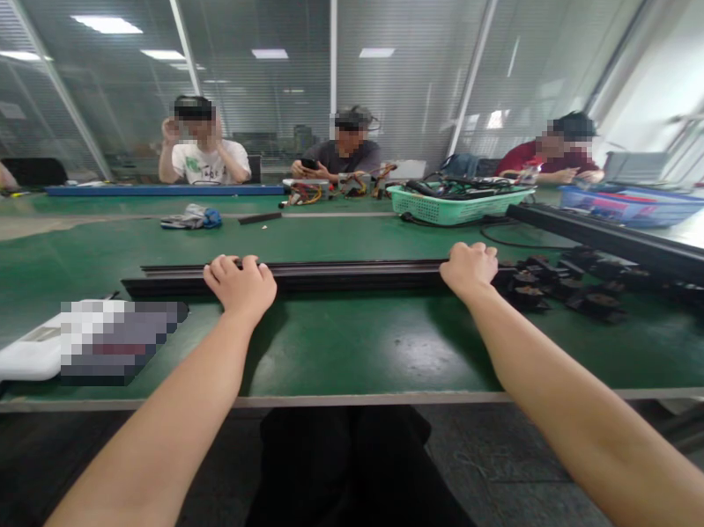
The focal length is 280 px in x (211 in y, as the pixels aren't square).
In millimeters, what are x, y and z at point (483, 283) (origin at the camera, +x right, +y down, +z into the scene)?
(168, 36, 369)

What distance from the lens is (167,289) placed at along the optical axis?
416 millimetres

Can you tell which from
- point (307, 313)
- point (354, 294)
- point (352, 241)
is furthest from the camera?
point (352, 241)

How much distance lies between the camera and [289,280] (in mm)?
434

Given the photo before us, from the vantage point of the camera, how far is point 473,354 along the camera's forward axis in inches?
13.07

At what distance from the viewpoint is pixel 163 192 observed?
1259mm

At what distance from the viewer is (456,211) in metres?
0.810

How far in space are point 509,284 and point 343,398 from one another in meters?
0.378

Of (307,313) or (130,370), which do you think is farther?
(307,313)

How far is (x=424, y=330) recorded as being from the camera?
0.368 metres

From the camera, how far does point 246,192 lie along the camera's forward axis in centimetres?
126.4

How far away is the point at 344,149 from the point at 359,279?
1546 mm

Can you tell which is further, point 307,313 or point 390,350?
point 307,313

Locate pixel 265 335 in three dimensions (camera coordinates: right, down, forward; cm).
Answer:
(-11.3, 12.5, 33.8)

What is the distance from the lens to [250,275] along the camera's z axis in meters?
0.373

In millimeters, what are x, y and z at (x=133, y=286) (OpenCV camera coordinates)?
(-349, 48, 405)

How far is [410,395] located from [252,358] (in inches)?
7.13

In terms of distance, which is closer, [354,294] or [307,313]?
[307,313]

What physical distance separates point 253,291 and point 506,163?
2120 millimetres

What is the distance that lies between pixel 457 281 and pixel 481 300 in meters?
0.053

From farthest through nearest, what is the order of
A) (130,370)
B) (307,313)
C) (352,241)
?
1. (352,241)
2. (307,313)
3. (130,370)

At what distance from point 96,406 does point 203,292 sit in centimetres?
23.0

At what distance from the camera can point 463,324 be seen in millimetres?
391
